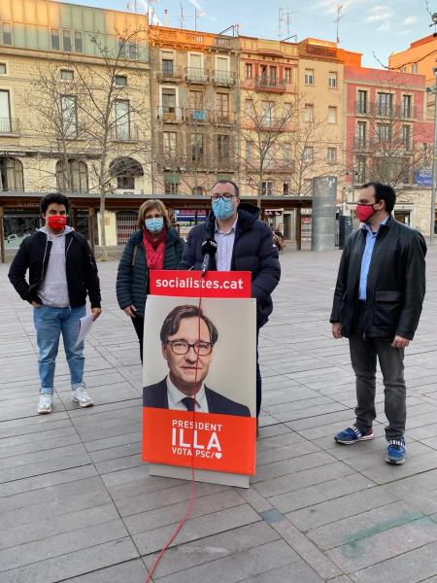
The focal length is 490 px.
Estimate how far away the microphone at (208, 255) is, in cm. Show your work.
Opposite edges: (205, 240), (205, 273)
Physical size parallel to the image plane ≈ 23.1 cm
Size in pixels = 273 − 240 = 33 px
Distance = focal length × physical size ÷ size in pixels = 490 × 23.1 ÷ 33 = 343.0 cm
